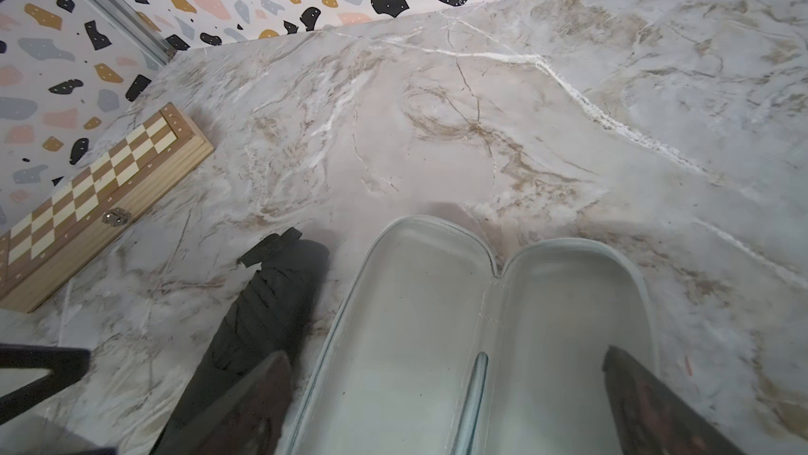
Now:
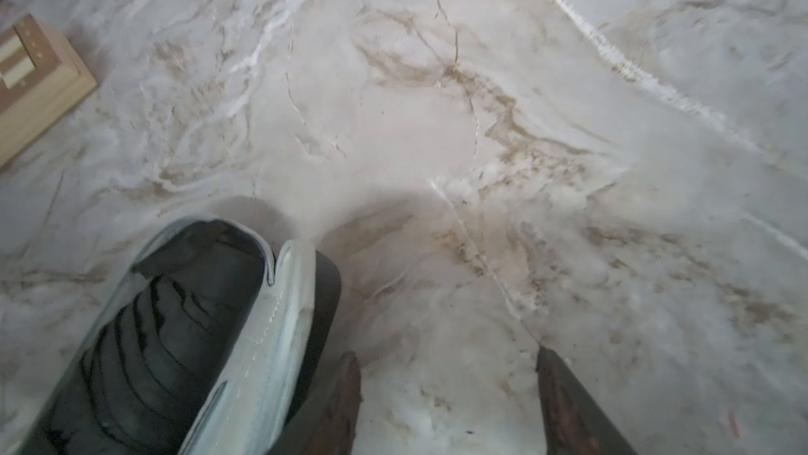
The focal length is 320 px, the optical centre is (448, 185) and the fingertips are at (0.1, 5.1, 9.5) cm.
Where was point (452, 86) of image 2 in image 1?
[475, 138]
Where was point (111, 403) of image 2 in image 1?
[255, 338]
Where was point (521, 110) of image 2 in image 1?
[526, 153]
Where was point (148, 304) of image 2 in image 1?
[261, 284]
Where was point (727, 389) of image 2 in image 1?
[682, 341]
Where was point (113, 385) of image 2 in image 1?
[251, 332]
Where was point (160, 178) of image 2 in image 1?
[261, 212]
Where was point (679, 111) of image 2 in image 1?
[644, 148]
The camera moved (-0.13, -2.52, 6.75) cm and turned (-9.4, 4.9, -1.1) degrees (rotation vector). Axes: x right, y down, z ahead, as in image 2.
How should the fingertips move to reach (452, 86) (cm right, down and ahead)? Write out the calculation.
In image 1: (475, 138)
Lens distortion: small
Corrected for the turn = (475, 138) rotated by (9.4, -4.9, 1.1) degrees = (449, 83)
Disparity in x = 449 - 452 = -3 px, too small to triangulate
Depth by eye ≈ 21.7 cm
Right of the camera ≈ 0.2 cm
Down from the camera ≈ -6.3 cm
From the fingertips = (right, down, depth) - fingertips = (0.2, -6.3, 21.7) - (0.1, 5.1, 9.5) = (0.1, -11.4, 12.2) cm
Between the fingers? no
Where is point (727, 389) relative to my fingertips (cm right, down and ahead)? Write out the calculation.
In image 1: (682, 341)
Lens distortion: small
Corrected for the turn = (682, 341) rotated by (9.4, -4.9, 1.1) degrees = (628, 278)
Disparity in y = 278 - 389 = -111 px
Pixels from centre = 278 - 185 = 93 px
Depth = (focal length * move down - pixels from centre * move ahead) / disparity = (320 * (-2.52) - 93 * 6.75) / (-111) = (-806.4 - 627.75) / (-111) = -1434.15 / (-111) = 12.9 cm
Right of the camera ≈ 11.3 cm
Down from the camera ≈ 7.7 cm
From the fingertips = (right, down, depth) - fingertips = (11.3, 7.7, 12.9) - (0.1, 5.1, 9.5) = (11.2, 2.6, 3.4) cm
Between the fingers? no
